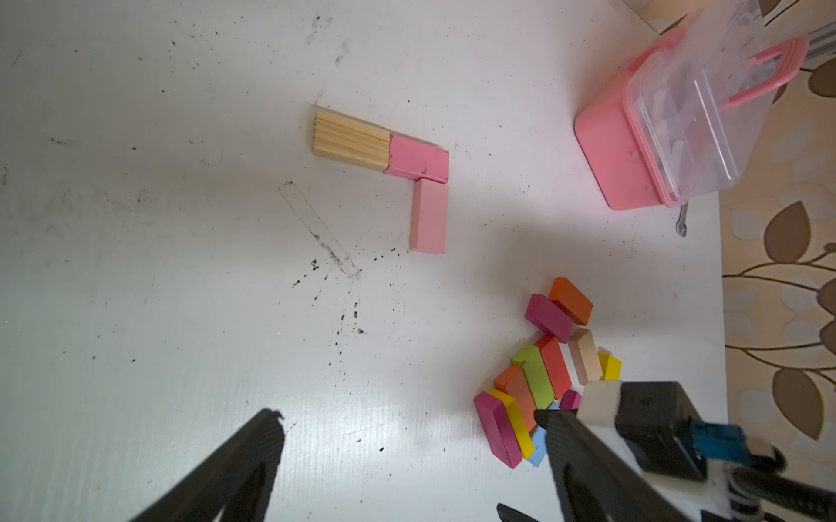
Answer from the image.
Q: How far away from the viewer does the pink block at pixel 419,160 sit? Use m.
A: 0.258 m from the camera.
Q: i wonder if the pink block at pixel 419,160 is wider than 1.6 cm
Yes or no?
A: yes
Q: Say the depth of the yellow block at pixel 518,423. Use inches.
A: The depth is 10.9 in.
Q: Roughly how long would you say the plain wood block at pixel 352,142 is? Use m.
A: About 0.059 m, I think.
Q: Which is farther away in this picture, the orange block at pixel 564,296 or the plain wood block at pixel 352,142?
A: Looks like the orange block.
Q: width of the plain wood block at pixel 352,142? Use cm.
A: Around 3.3 cm, I'd say.
